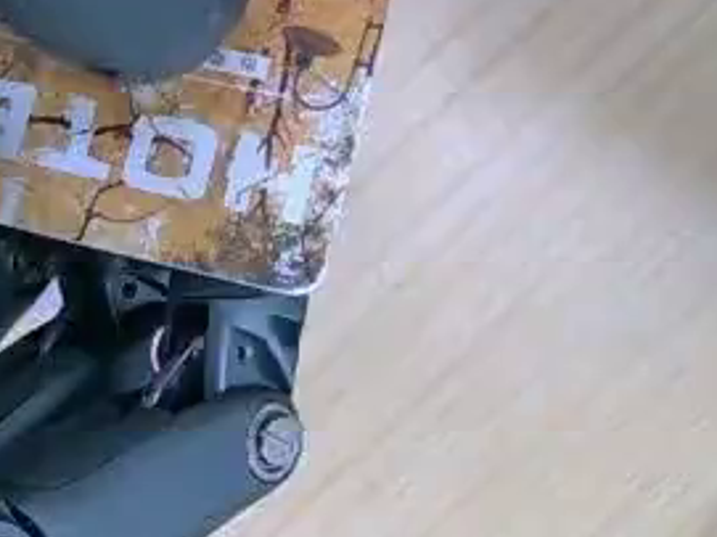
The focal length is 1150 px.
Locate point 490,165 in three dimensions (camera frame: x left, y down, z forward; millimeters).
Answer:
(-25, -21, 233)

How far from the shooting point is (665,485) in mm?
270

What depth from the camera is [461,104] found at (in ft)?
0.75

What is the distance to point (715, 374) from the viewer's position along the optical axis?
10.54 inches

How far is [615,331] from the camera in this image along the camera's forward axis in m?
0.25

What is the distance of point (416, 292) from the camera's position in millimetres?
233

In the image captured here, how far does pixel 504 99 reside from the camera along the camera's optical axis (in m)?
0.23

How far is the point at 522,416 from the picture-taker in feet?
0.82

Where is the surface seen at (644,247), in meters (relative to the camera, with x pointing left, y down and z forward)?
(-0.059, -0.005, 0.252)

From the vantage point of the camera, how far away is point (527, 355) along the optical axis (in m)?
0.25

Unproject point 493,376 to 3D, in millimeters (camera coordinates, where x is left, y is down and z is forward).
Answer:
(-27, 22, 245)

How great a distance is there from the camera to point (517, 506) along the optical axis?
0.841 ft
